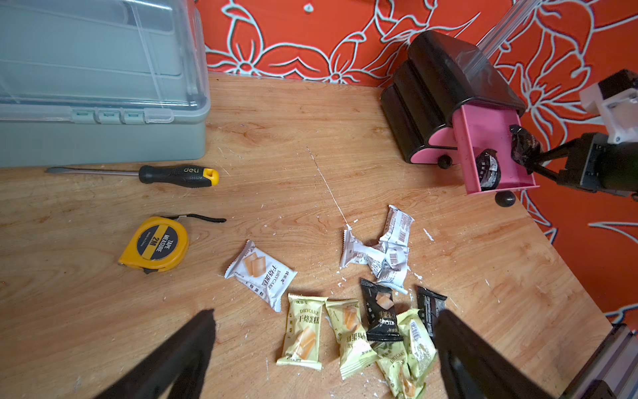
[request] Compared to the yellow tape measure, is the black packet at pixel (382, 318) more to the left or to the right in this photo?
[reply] right
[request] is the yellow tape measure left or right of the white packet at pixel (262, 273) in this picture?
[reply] left
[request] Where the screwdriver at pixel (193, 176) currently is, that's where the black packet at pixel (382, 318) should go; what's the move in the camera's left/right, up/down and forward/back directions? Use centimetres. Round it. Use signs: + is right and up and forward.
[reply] -26, +18, +2
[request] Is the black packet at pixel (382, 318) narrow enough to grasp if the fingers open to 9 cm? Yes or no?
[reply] yes
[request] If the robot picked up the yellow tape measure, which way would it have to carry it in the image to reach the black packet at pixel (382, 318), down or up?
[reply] down
